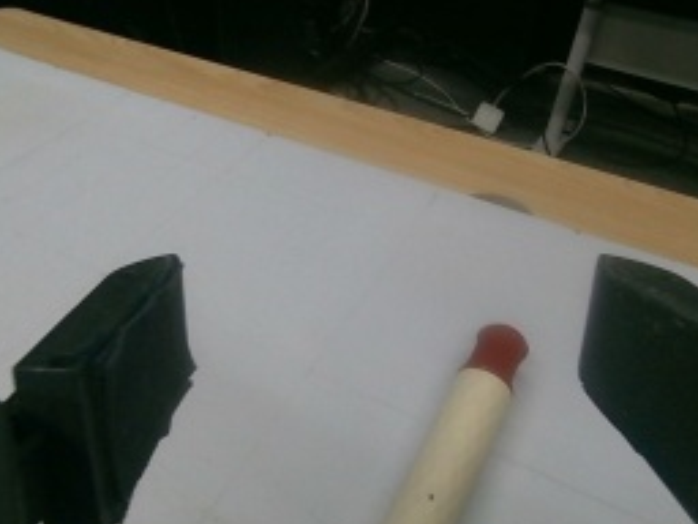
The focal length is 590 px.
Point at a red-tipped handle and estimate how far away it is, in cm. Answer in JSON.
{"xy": [443, 476], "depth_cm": 19.6}
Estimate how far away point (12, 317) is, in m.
0.274
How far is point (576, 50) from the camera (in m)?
1.410
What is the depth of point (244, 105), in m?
0.452
